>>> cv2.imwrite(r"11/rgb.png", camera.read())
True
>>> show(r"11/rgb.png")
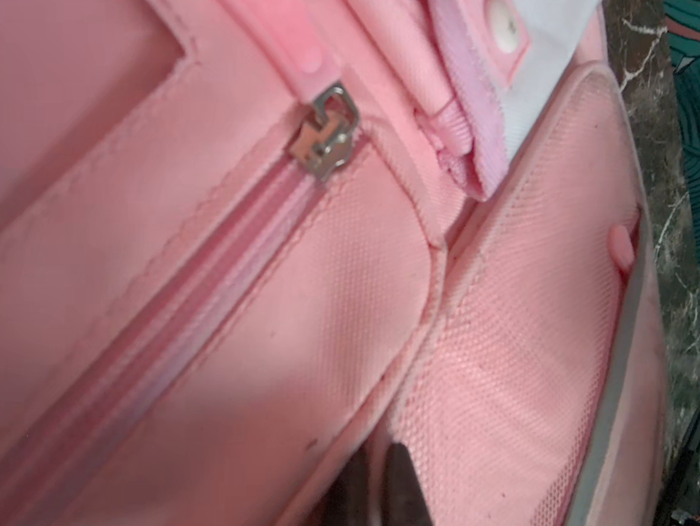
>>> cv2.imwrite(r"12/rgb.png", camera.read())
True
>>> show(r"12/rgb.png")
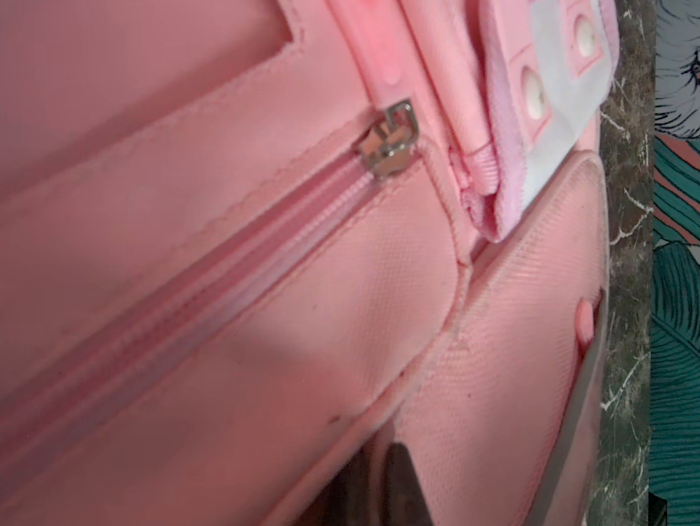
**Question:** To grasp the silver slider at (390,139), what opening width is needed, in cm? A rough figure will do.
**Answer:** 1 centimeter.

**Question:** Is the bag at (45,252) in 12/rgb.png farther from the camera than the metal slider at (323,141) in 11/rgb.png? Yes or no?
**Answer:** No.

